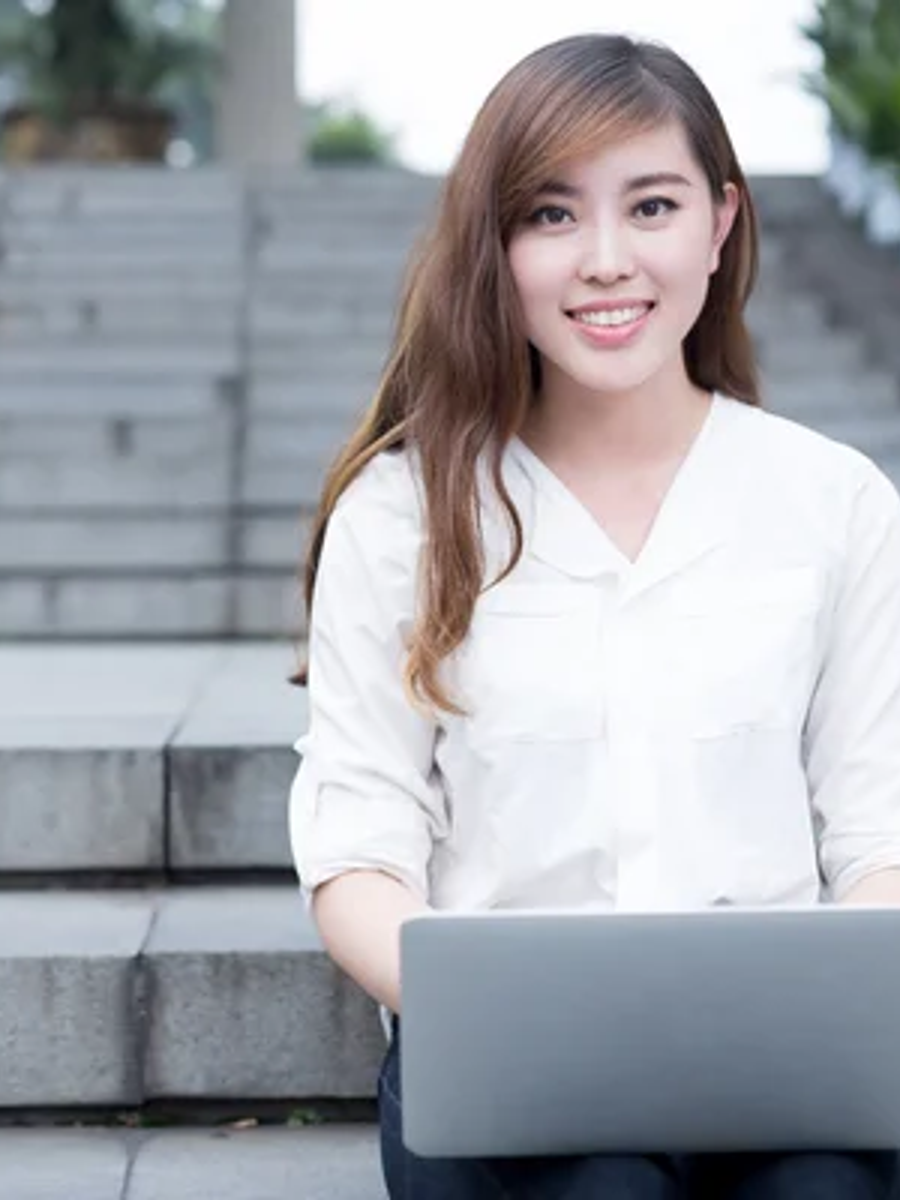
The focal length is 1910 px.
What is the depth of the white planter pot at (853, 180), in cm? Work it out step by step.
Endpoints: (857, 146), (845, 210)
Actual size ≈ 28.8 cm
Size in pixels = sqrt((857 - 845)^2 + (210 - 146)^2) = 65 px
Depth = focal length * actual size / size in pixels = 1910 * 28.8 / 65 = 846.3 cm
